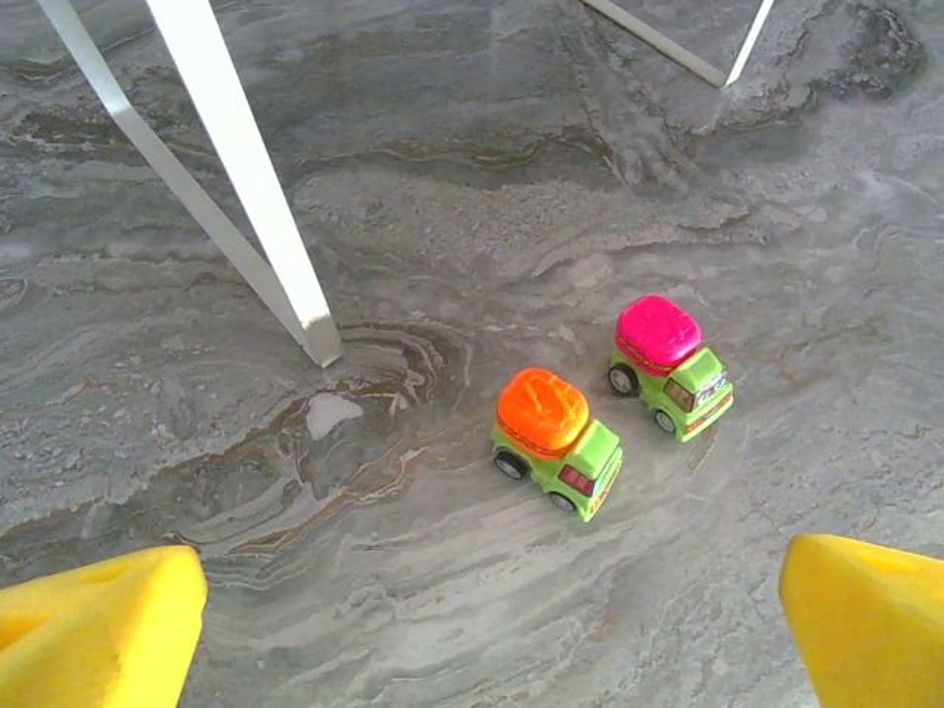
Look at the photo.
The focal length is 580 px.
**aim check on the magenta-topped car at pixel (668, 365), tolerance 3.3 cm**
No.

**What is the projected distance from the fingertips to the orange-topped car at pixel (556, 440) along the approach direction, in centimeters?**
The along-axis distance from the fingertips to the orange-topped car at pixel (556, 440) works out to 9 cm.

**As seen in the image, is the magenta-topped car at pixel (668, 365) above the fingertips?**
Yes.

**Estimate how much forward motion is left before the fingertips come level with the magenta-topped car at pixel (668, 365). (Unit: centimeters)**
Ignoring sideways offset, the magenta-topped car at pixel (668, 365) is ahead of the fingertips along the tool axis by 12 cm.

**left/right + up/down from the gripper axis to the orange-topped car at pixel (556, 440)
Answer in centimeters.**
In the gripper frame, pointing the fingers straight at the orange-topped car at pixel (556, 440) calls for a shift of 2 cm right and 4 cm down.

